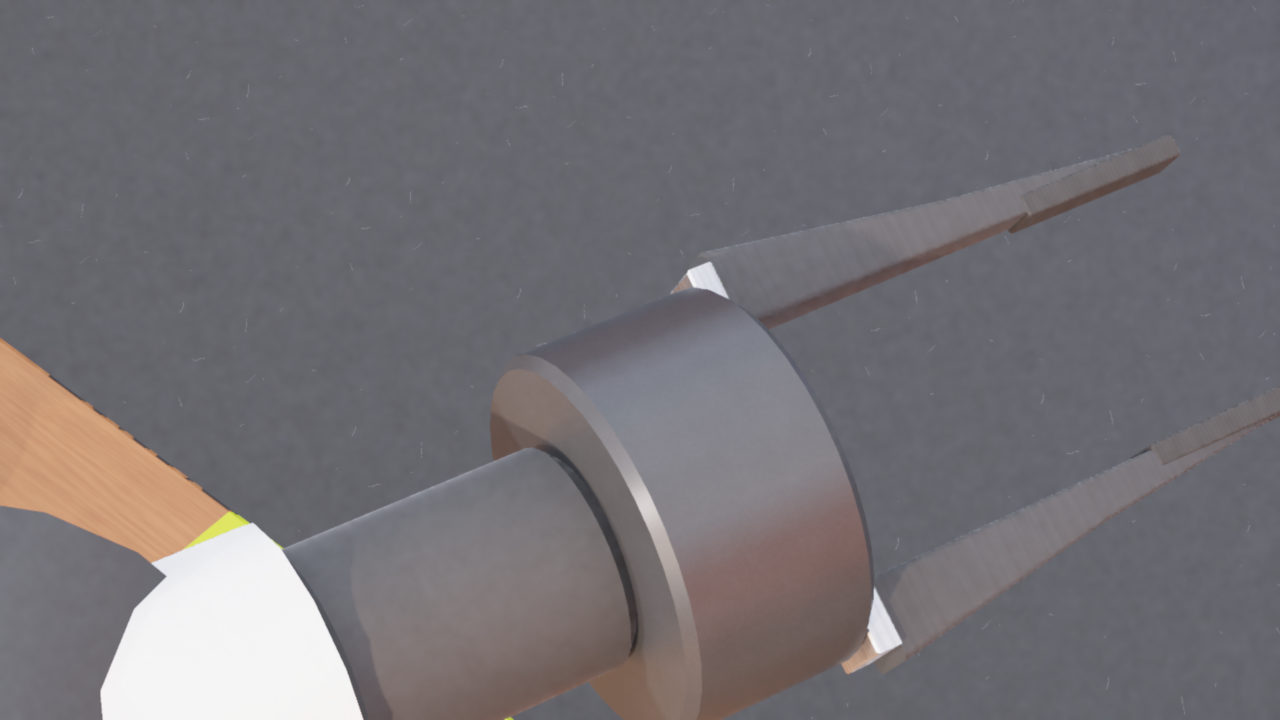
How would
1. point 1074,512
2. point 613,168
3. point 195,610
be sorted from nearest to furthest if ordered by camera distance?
point 195,610 → point 1074,512 → point 613,168

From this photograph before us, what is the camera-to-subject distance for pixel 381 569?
52.6 cm

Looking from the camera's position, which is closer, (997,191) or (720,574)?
(720,574)

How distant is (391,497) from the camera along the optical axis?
5.760 ft

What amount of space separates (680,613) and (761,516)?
0.024 m

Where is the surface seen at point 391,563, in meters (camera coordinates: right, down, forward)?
(-0.046, 0.038, 0.527)

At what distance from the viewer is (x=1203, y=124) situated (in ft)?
6.536

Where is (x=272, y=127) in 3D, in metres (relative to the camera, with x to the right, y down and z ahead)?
(-0.253, -0.160, 1.963)

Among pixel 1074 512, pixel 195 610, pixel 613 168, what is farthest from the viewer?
pixel 613 168

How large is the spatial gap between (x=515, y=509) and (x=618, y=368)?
0.033 m

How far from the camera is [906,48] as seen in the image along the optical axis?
203.4 centimetres

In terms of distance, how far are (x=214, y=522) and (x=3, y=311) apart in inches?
42.42

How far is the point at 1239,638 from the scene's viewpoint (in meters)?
1.704

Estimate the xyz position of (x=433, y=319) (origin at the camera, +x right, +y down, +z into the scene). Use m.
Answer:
(-0.134, -0.026, 1.852)

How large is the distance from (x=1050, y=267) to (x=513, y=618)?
1405 mm

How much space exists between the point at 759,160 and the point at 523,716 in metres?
0.482

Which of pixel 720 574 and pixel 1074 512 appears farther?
pixel 1074 512

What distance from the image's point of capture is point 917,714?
5.453 ft

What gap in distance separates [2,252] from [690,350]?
1.406 metres

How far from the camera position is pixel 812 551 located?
0.536 metres

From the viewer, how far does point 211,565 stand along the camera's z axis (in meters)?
0.519

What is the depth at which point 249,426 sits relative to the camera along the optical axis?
1789 mm
